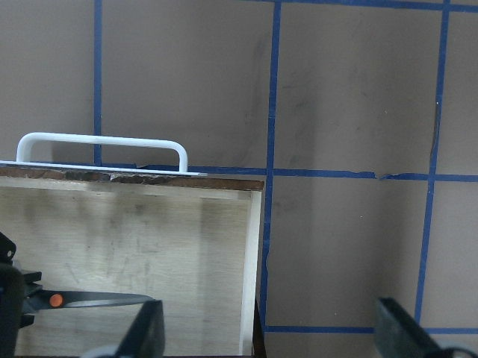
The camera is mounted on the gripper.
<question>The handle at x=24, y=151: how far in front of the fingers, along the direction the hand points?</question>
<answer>18.9 centimetres</answer>
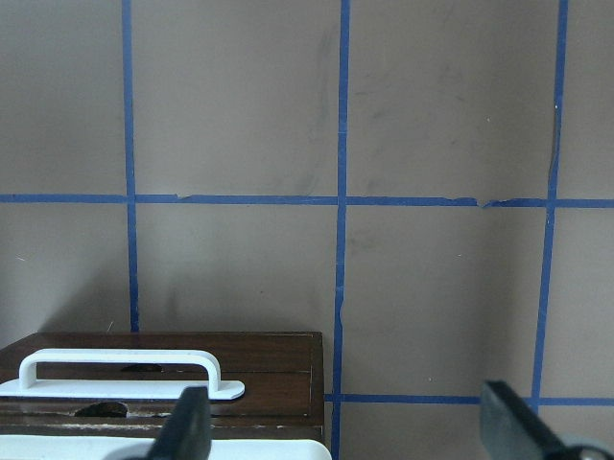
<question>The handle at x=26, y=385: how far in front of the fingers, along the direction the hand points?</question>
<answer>20.7 centimetres</answer>
